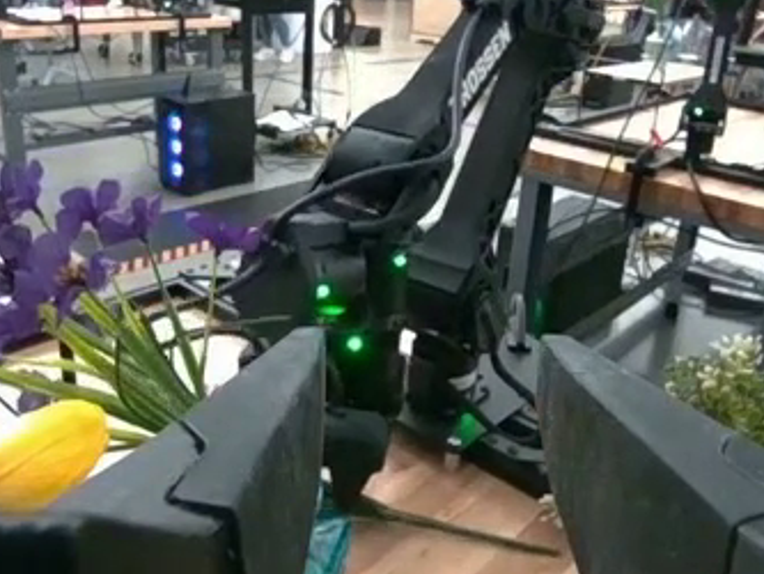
The gripper is lined up with the yellow tulip at (47, 455) once it moves 16.1 cm left and 15.3 cm down.
The distance between the lens and the yellow tulip at (47, 455) is 34.0 cm.
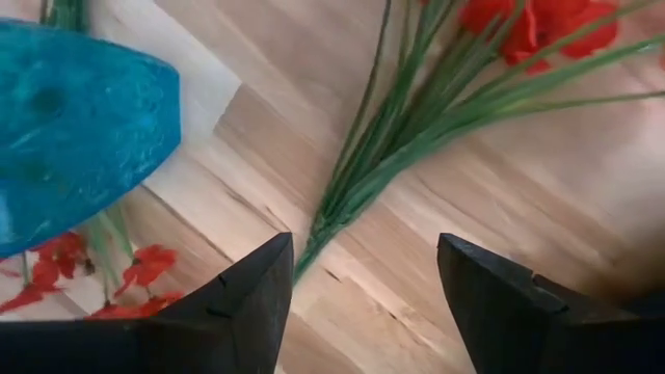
The gripper is lined up with the blue vase at (72, 135) once it moves 9.6 cm left and 3.4 cm up.
The distance between the lens and the blue vase at (72, 135) is 10.6 cm.
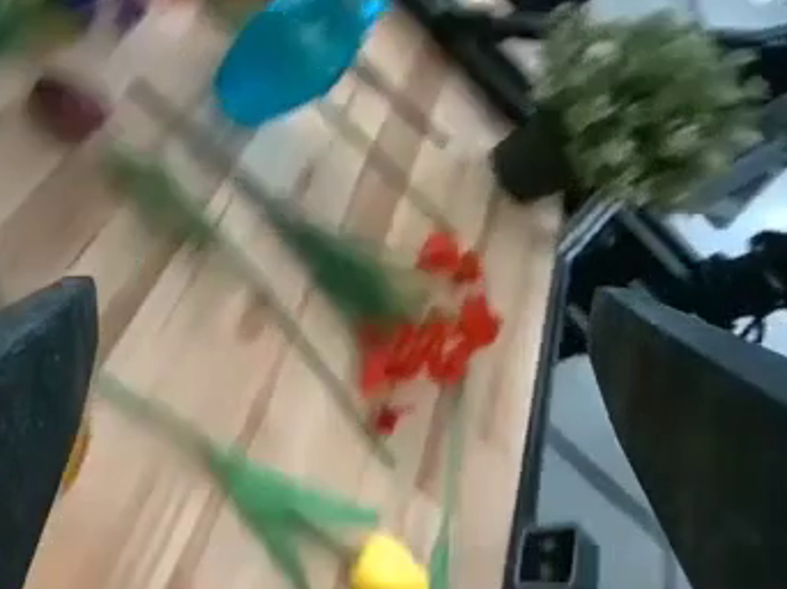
The distance between the lens and the blue vase is 47.3 cm.
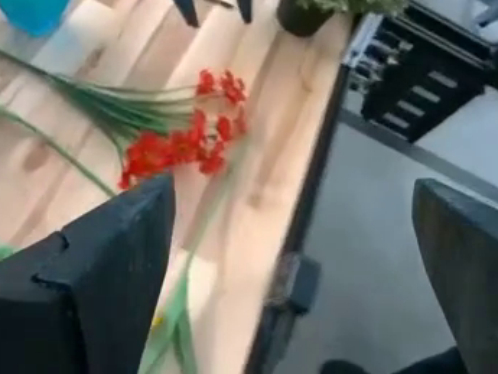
The distance between the lens and the red spray at (178, 137) is 45.8 cm.
